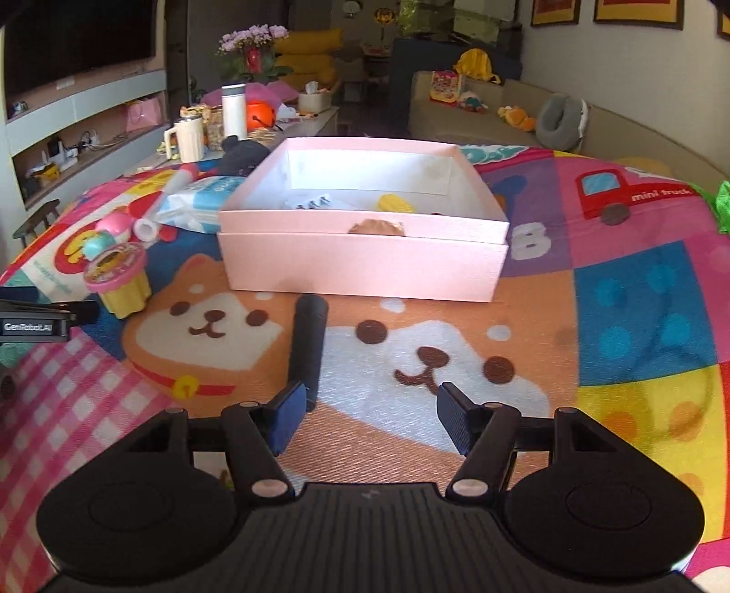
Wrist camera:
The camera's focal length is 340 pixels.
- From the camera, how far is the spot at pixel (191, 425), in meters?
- 0.080 meters
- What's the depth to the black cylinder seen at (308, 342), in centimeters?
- 19.7 centimeters
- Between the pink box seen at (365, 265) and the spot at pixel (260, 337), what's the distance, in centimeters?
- 8.5 centimeters
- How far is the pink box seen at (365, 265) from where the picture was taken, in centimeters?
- 23.0 centimeters
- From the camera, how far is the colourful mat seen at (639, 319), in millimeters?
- 172 millimeters
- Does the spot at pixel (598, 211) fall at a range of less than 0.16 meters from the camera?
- no
